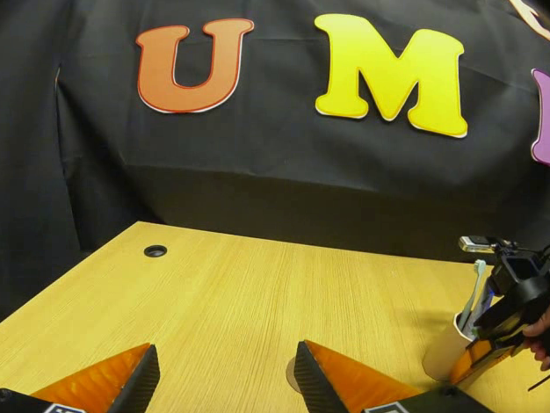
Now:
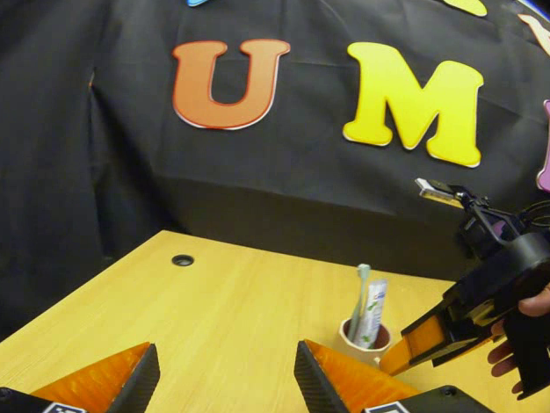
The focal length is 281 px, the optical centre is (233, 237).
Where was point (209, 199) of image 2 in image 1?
[181, 186]
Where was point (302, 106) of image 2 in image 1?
[270, 83]
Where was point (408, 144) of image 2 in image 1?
[387, 115]
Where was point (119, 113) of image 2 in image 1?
[85, 106]
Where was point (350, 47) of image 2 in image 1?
[318, 20]
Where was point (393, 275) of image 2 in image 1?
[380, 256]
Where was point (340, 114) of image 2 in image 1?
[311, 88]
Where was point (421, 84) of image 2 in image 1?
[396, 53]
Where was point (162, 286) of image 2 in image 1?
[136, 279]
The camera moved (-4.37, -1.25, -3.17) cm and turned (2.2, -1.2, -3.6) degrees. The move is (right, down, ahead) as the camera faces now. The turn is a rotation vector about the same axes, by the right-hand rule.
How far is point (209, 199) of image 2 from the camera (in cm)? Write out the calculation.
Same point in image 1: (181, 186)
Lens distortion: too large to triangulate
Depth by eye ~ 70.6 cm
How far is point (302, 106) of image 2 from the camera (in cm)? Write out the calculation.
Same point in image 1: (270, 83)
Lens distortion: too large to triangulate
Depth by eye ~ 55.0 cm
